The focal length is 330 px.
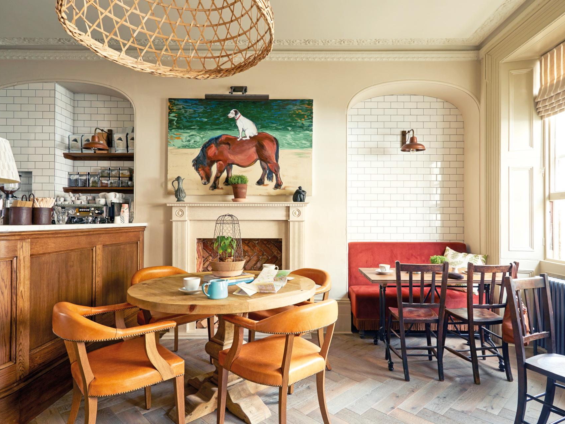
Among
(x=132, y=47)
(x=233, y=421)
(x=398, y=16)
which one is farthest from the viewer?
(x=132, y=47)

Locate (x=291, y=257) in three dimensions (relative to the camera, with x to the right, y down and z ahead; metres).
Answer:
(0.11, 0.53, 3.90)

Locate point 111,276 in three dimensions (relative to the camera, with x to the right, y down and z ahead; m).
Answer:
(-1.67, 0.63, 3.33)

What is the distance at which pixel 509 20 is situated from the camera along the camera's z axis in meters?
3.38

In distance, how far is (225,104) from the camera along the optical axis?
13.3 ft

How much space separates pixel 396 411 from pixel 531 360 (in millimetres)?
914

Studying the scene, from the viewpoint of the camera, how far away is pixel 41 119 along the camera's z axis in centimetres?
418

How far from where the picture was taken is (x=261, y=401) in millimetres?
2281

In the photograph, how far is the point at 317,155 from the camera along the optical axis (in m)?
4.03

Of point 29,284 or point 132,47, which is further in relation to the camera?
point 132,47

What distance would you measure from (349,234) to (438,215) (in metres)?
1.20

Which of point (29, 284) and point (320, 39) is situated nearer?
point (29, 284)

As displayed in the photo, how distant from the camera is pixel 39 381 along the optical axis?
2.33 metres

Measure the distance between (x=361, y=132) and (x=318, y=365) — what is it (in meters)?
3.30

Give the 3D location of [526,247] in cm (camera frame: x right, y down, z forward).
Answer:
(263, 38, 353)

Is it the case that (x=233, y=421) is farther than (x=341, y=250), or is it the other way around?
(x=341, y=250)

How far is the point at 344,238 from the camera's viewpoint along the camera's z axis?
4.00 m

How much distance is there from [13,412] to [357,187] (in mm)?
3861

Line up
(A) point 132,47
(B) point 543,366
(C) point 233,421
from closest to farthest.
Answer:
(B) point 543,366
(C) point 233,421
(A) point 132,47

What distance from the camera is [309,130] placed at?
4.00 meters

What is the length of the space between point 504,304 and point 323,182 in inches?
86.7

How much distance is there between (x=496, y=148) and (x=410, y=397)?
2.80 m

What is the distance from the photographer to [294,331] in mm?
1722
